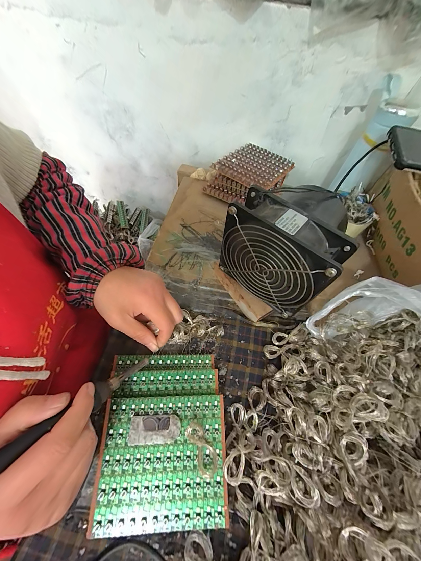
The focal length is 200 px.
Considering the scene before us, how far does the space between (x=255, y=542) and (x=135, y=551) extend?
0.113m

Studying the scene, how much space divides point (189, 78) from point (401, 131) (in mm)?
379

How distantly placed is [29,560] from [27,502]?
0.127 metres

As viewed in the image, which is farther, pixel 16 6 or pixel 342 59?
pixel 16 6

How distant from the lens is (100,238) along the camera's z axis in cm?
26.5

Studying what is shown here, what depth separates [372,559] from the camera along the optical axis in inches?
5.52

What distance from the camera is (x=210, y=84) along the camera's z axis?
1.303 feet

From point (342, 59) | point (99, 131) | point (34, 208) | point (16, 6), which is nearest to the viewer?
point (34, 208)

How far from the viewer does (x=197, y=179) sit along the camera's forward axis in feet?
1.505

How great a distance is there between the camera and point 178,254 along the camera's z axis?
354 millimetres

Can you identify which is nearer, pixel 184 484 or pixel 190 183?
pixel 184 484

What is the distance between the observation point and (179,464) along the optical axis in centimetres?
20.2

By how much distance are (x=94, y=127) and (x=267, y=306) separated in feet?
2.043

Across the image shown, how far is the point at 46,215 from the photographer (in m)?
0.257

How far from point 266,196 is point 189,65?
37.4 centimetres

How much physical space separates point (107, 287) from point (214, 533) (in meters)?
0.270

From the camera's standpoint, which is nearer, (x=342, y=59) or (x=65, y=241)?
(x=65, y=241)

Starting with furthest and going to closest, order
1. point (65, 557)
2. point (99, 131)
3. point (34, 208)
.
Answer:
1. point (99, 131)
2. point (34, 208)
3. point (65, 557)

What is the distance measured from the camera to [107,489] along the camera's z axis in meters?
0.191

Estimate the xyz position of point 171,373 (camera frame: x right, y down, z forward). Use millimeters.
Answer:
(-47, 112, 242)

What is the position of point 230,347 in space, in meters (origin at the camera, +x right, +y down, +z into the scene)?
(0.028, 0.093, 0.281)

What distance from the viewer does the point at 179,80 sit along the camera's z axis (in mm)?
403

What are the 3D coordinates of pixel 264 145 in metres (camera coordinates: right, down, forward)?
(0.128, -0.320, 0.476)
